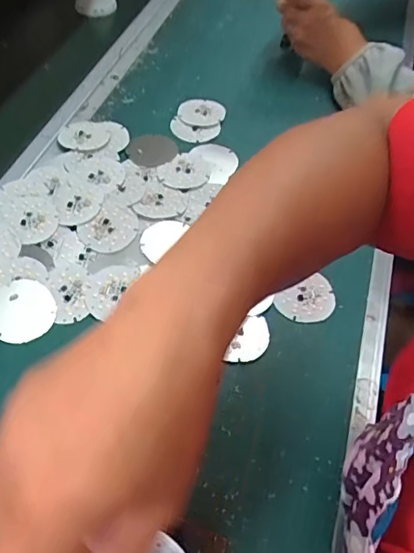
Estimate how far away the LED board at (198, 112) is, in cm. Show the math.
Edge pixels: (177, 110), (225, 115)
Actual span ≈ 6.3 cm
Span in the image = √((225 − 177)² + (115 − 110)²) = 48 px
Focal length ≈ 500 px
Depth = focal length × actual span / span in the image = 500 × 6.3 / 48 = 65.6 cm
